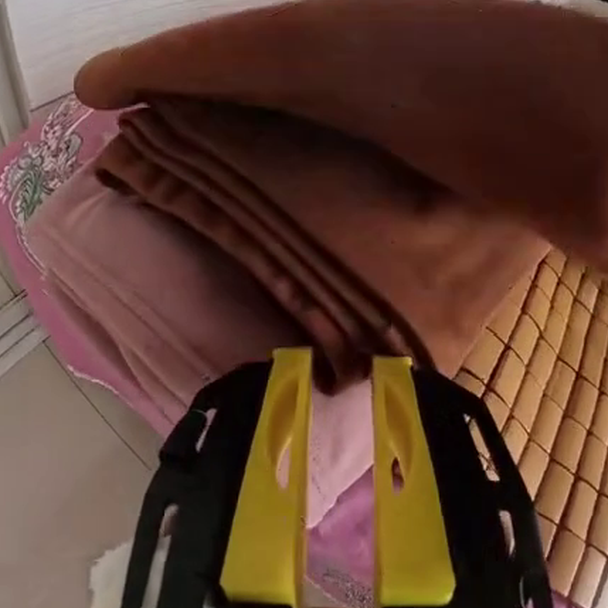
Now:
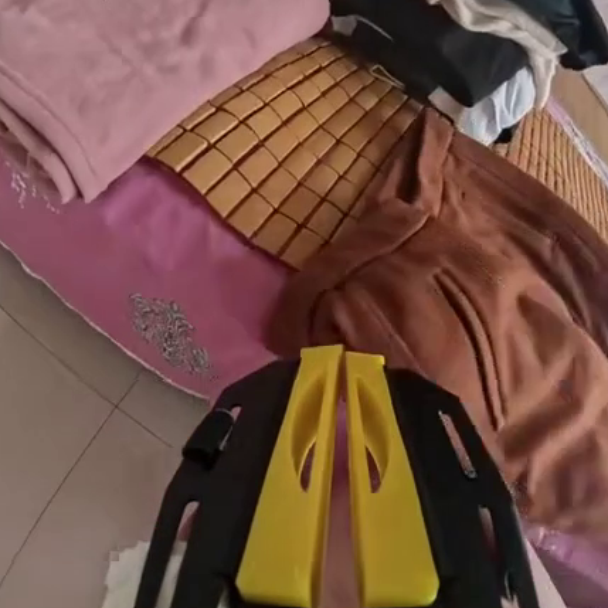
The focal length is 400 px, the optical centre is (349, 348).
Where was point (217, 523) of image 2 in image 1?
on the gripper
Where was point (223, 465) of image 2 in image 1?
on the gripper
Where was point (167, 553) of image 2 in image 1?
on the gripper
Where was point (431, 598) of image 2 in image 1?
on the gripper
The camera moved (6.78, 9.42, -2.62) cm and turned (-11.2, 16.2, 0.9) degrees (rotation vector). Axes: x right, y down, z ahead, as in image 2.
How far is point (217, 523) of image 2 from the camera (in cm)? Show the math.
Match in image 1: it moves with the camera, so can't triangulate
Depth by eye ≈ 7.0 cm
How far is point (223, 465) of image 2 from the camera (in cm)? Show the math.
Match in image 1: it moves with the camera, so can't triangulate
Depth by eye ≈ 8.1 cm
